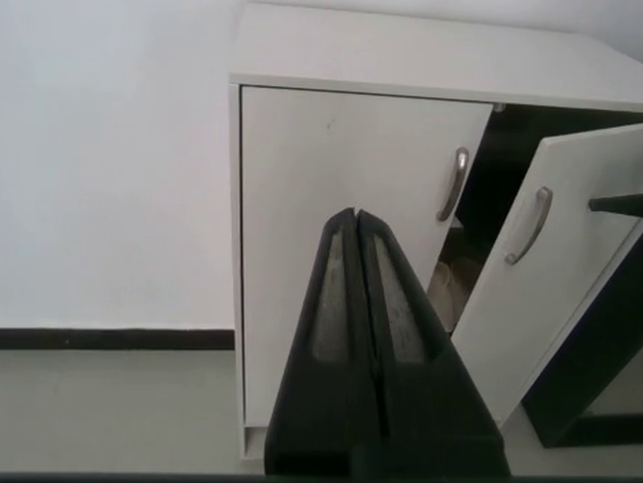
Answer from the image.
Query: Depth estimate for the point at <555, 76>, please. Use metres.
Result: Roughly 0.444 metres
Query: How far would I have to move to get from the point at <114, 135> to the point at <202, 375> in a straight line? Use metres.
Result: Roughly 0.502 metres
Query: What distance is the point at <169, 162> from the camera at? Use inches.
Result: Roughly 26.9 inches
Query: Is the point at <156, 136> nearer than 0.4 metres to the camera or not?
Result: Nope
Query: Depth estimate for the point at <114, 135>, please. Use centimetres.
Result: Roughly 65.0 centimetres
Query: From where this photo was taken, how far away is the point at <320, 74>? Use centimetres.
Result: Roughly 36.5 centimetres
